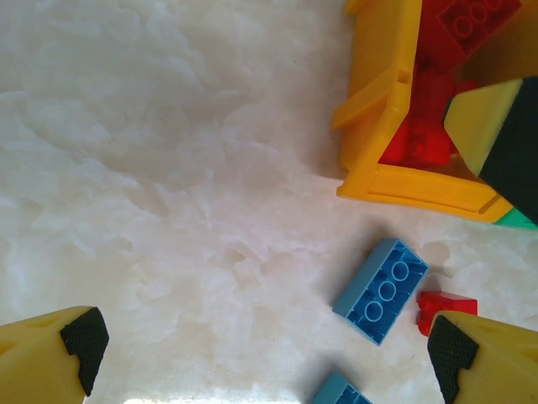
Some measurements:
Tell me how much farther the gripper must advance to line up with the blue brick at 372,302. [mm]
About 93 millimetres
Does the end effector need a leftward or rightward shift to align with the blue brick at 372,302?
Right
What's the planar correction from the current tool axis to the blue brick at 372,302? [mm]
68 millimetres right, 76 millimetres down
